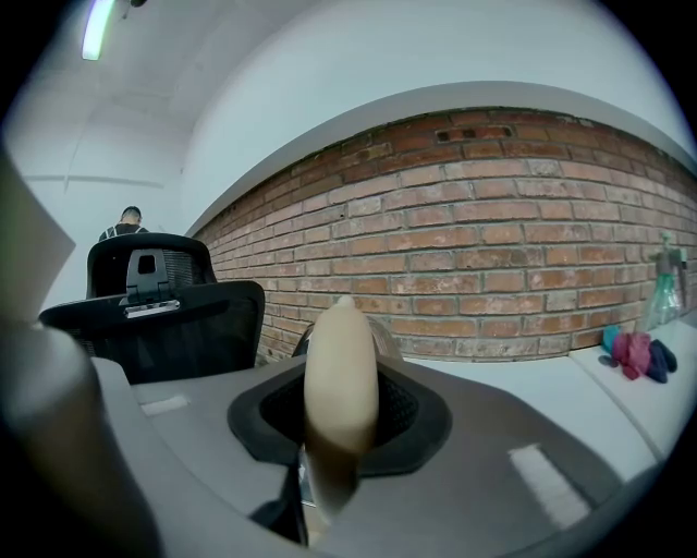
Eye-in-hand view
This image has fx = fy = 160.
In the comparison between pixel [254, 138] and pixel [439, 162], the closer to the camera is pixel [439, 162].
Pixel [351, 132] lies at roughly 418 millimeters from the camera.
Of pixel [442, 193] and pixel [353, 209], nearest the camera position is pixel [442, 193].
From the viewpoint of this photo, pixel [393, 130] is 415 millimeters away.
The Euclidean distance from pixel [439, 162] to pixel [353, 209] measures 287 millimeters.
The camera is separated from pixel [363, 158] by 472 millimeters.
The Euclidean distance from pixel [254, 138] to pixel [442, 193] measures 753 millimeters.
